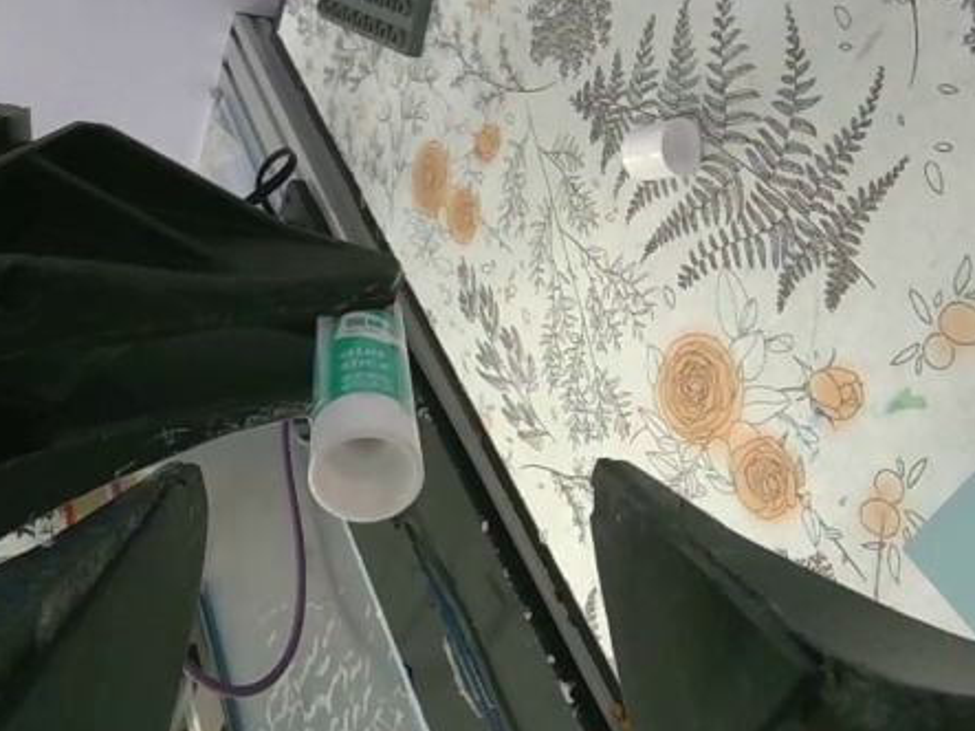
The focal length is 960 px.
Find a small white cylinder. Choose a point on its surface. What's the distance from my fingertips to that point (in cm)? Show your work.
Where the fingertips would meet: at (397, 476), depth: about 14.9 cm
Small white cylinder: at (364, 426), depth: about 16.0 cm
Forward = object depth - fingertip depth = 16.0 - 14.9 = 1.1 cm
Right of the fingertips: about -0.6 cm
Down from the fingertips: about -0.7 cm
Total distance = sqrt(forward^2 + right^2 + down^2) = sqrt(1.1^2 + (-0.6)^2 + (-0.7)^2) = 1.4 cm
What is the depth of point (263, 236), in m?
0.208
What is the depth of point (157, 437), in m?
0.191
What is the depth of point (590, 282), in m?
0.389
